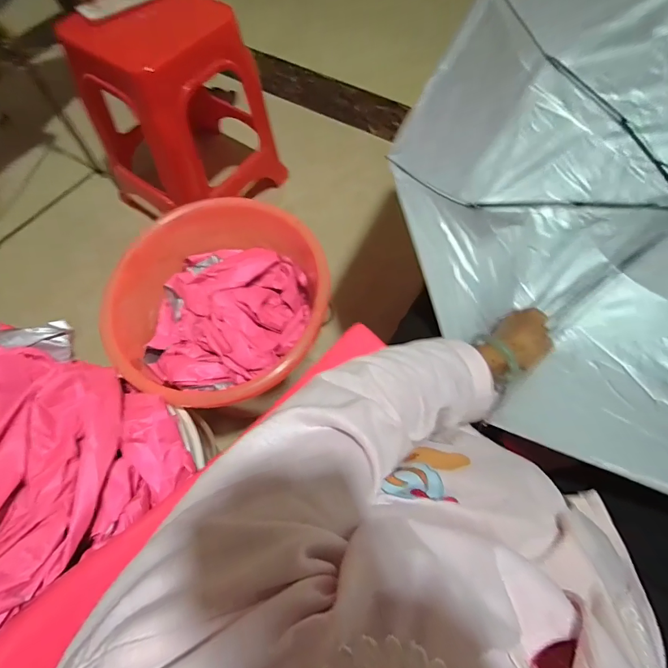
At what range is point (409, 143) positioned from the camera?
1.788 ft

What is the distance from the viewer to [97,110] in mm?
858

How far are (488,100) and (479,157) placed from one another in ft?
0.279

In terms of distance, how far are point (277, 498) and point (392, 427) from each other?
0.140m

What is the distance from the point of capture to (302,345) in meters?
0.620

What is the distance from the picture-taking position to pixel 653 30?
0.657 metres

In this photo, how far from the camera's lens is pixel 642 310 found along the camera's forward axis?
563mm

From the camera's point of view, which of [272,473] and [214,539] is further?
[272,473]

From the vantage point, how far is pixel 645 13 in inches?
26.08

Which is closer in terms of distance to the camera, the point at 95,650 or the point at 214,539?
the point at 95,650

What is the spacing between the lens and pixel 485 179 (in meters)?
0.618

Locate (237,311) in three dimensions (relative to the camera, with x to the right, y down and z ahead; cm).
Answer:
(-18.5, -4.5, 73.1)

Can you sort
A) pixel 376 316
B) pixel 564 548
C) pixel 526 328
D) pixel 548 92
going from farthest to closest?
pixel 376 316 → pixel 548 92 → pixel 526 328 → pixel 564 548

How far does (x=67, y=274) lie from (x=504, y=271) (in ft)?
3.728

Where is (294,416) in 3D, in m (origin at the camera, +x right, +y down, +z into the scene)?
(-0.030, 0.061, 0.299)

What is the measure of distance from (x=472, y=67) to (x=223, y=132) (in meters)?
0.917

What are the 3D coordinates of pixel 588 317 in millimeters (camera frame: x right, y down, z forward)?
(360, -27, 572)

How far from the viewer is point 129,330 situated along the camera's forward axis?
648 millimetres

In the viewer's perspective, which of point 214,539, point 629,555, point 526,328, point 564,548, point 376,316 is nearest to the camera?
point 214,539

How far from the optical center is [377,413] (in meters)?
0.334

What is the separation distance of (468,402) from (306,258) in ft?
1.303

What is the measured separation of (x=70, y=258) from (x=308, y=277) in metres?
0.792
